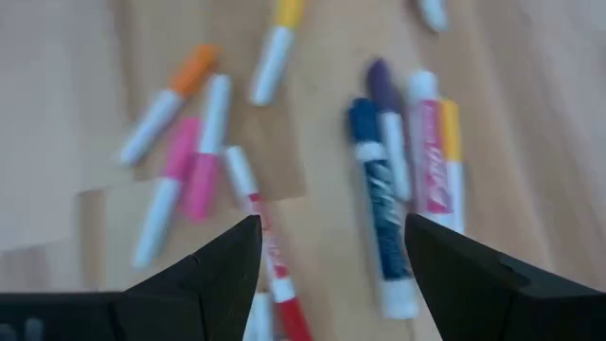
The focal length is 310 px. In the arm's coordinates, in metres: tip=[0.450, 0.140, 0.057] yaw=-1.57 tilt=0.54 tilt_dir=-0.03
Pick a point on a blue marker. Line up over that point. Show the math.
Blue marker: at (380, 205)
Where the gripper would land: (320, 226)
Offset right in the image ≈ 0.031 m
Offset up in the image ≈ 0.011 m
Image right, in the arm's axes = (cos(yaw), sin(yaw)) = (cos(-1.57), sin(-1.57)) = (0.001, -1.000)
Image up, in the arm's axes = (-sin(yaw), cos(yaw)) = (1.000, 0.001)
Move = offset right * image right + offset up * image up = 0.031 * (0.001, -1.000) + 0.011 * (1.000, 0.001) = (0.011, -0.031) m
Goal = tip + move = (0.450, 0.140) + (0.011, -0.031) = (0.461, 0.109) m
Length of the move = sqrt(0.011^2 + (-0.031)^2) = 0.033 m
Lined up already (within 0.02 m)? 0.033 >= 0.02, so no
